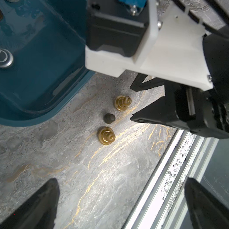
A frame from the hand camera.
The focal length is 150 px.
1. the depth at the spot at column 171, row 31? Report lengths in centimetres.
Approximately 8.9 cm.
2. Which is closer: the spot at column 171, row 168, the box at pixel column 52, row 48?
The box at pixel column 52, row 48 is the nearer one.
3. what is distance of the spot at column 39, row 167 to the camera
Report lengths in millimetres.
It's roughly 208 mm from the lens.
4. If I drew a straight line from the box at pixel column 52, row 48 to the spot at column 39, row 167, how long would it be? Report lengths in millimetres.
They're about 159 mm apart.
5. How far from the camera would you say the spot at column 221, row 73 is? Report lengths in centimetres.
It's about 10.3 cm away.
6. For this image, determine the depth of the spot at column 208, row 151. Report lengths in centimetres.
Roughly 27.8 cm from the viewpoint.
